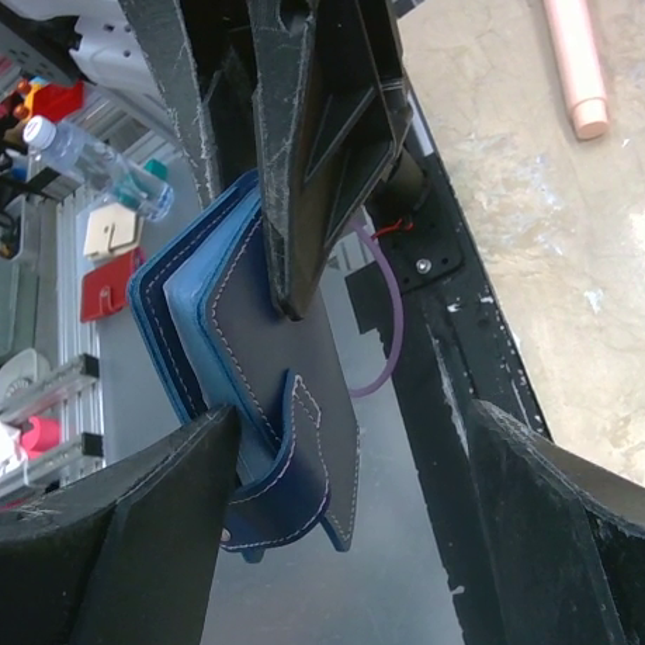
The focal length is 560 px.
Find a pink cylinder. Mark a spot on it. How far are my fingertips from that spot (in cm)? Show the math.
Where the fingertips would meet: at (348, 412), depth ≈ 14.9 cm
Pink cylinder: at (575, 56), depth ≈ 45.7 cm
Ahead = object depth − fingertip depth = 45.7 − 14.9 = 30.8 cm
Right of the fingertips ≈ 18.6 cm
Down from the fingertips ≈ -25.9 cm
Distance = √(ahead² + right² + down²) = √(30.8² + 18.6² + (-25.9)²) = 44.3 cm
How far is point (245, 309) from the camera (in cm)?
13.7
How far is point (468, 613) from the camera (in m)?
0.413
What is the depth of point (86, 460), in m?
0.672
